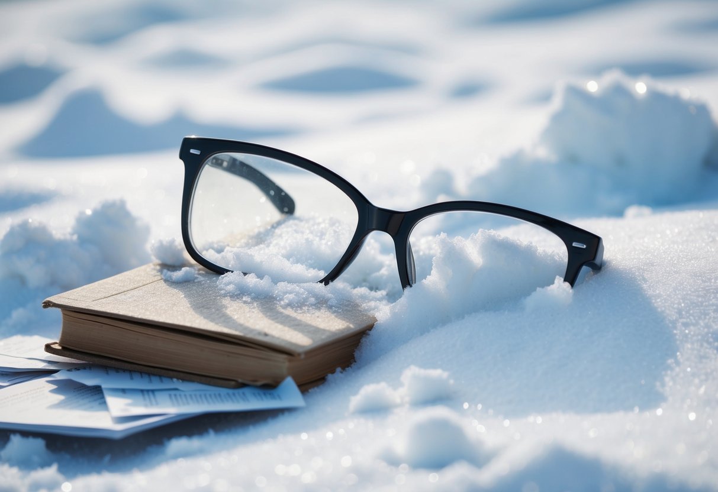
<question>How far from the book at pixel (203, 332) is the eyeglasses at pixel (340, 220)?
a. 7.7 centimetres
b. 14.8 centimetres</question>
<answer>a.</answer>
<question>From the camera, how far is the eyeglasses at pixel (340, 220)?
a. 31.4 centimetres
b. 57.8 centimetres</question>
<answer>a.</answer>
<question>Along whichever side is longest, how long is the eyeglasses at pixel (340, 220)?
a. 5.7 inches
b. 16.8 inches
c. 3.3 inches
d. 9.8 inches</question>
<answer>a.</answer>
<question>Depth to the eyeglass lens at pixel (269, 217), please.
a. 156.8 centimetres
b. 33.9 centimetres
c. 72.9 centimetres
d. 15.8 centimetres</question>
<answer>b.</answer>
